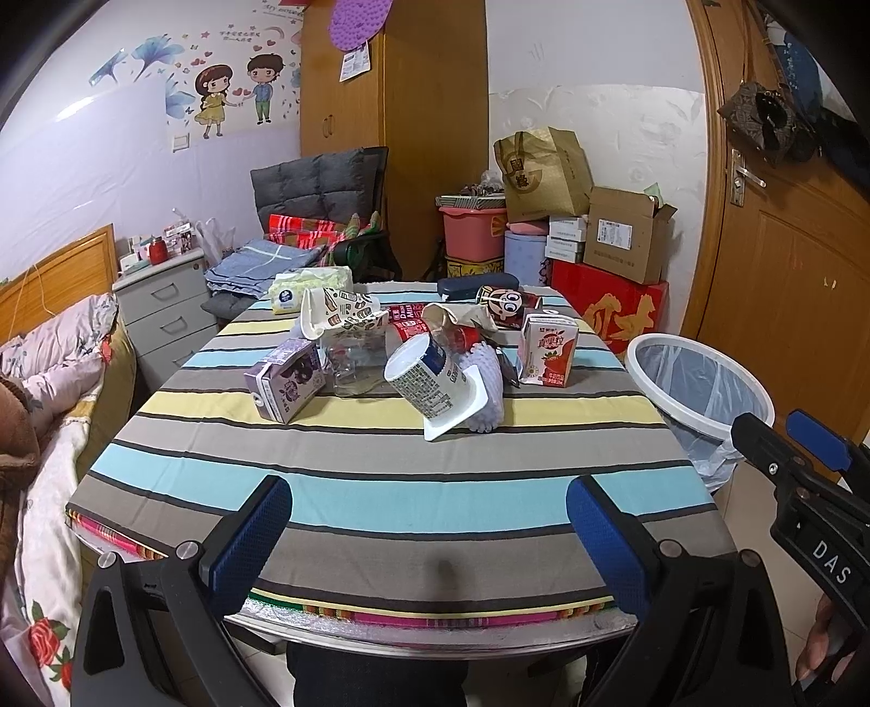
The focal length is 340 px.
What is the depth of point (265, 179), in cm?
83.5
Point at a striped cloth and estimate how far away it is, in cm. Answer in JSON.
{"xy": [381, 479], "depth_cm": 22.7}
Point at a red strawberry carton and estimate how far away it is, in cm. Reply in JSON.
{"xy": [547, 351], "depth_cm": 30.5}
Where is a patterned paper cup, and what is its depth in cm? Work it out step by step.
Location: (337, 316)
Opposite edges: (299, 316), (378, 301)
Apparent span = sqrt((378 - 299)**2 + (316 - 301)**2) = 80 px
Actual span ~ 8.4 cm
Depth = focal length * actual span / apparent span = 340 * 8.4 / 80 = 35.7 cm
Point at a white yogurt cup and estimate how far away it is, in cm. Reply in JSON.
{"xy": [435, 381], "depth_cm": 23.9}
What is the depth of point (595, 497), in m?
0.089
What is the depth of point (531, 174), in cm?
87.1
